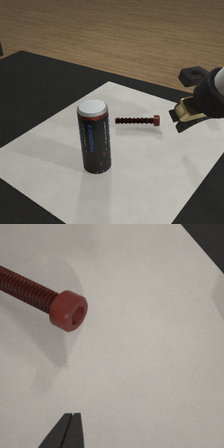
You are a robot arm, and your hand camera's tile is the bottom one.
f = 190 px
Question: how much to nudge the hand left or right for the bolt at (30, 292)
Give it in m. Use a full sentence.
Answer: The lateral move that lines the hand up with the bolt at (30, 292) is 0.035m to the left.

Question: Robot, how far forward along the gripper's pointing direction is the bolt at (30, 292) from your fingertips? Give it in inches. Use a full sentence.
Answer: The remaining forward travel before the fingers are even with the bolt at (30, 292) is 2.0in.

